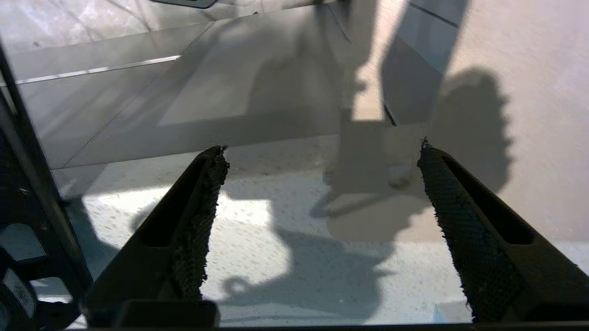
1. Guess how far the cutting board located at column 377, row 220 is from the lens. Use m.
Estimated at 0.199 m.
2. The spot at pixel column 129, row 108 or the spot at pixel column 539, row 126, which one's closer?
It's the spot at pixel column 539, row 126.
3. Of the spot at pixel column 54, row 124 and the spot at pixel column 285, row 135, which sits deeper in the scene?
the spot at pixel column 54, row 124
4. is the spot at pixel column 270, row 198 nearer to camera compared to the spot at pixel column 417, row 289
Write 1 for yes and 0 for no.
1
